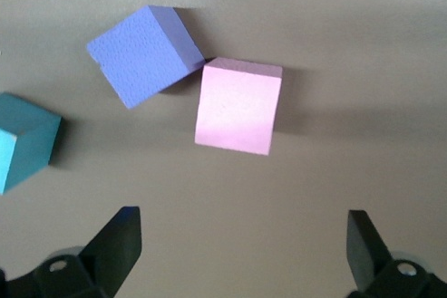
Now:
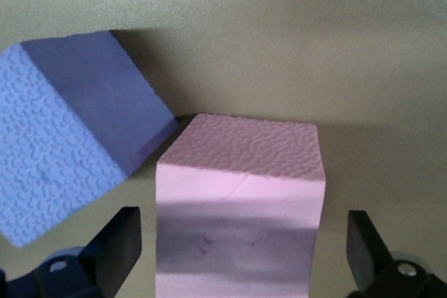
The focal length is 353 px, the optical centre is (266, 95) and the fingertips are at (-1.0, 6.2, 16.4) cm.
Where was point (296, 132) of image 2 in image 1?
[271, 67]
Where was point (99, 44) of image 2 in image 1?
[169, 13]
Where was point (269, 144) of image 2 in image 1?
[257, 68]
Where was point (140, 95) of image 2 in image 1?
[188, 41]
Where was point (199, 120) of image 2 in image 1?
[219, 58]
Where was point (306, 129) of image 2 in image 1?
[276, 67]
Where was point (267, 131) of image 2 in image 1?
[256, 65]
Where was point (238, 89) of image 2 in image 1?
[240, 45]
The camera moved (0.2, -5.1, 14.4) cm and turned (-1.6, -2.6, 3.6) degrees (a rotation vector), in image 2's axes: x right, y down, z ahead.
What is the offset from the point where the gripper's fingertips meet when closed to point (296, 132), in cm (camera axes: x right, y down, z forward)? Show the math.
In image 1: (271, 67)
Lens distortion: small
Corrected for the turn = (271, 67) rotated by (1.6, 2.6, -3.6) degrees = (285, 56)
Disparity in y = 56 - 132 = -76 px
Pixels from centre = 56 - 95 = -39 px
Depth = (focal length * move down - pixels from centre * move ahead) / disparity = (353 * (-5.1) - (-39) * 14.4) / (-76) = (-1800.3 - (-561.6)) / (-76) = -1238.7 / (-76) = 16.3 cm
Right of the camera = (x - centre x) * depth / focal length = (296 - 266) * 16.3 / 353 = 1.4 cm
Down from the camera = (y - centre y) * depth / focal length = (132 - 95) * 16.3 / 353 = 1.7 cm
Offset = (right, down, depth) - fingertips = (1.4, 1.7, 16.3) - (-1.0, 6.2, 16.4) = (2.4, -4.5, -0.1) cm
Between the fingers? no
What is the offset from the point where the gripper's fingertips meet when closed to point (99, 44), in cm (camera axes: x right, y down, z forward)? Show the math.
In image 1: (169, 13)
Lens distortion: small
Corrected for the turn = (169, 13) rotated by (1.6, 2.6, -3.6) degrees = (180, 9)
Disparity in x = 180 - 99 = 81 px
Pixels from centre = 180 - 266 = -86 px
Depth = (focal length * move right - pixels from centre * move ahead) / disparity = (353 * 0.2 - (-86) * 14.4) / 81 = (70.6 - (-1238.4)) / 81 = 1309 / 81 = 16.2 cm
Right of the camera = (x - centre x) * depth / focal length = (99 - 266) * 16.2 / 353 = -7.7 cm
Down from the camera = (y - centre y) * depth / focal length = (44 - 95) * 16.2 / 353 = -2.3 cm
Offset = (right, down, depth) - fingertips = (-7.7, -2.3, 16.2) - (-1.0, 6.2, 16.4) = (-6.7, -8.5, -0.2) cm
Between the fingers? no
